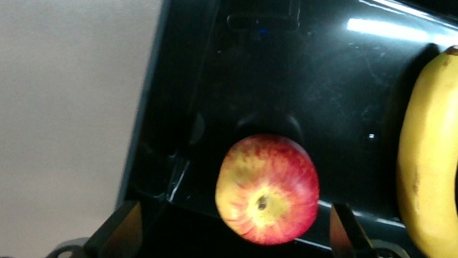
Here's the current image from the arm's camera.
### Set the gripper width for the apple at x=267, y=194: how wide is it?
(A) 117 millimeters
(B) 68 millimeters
B

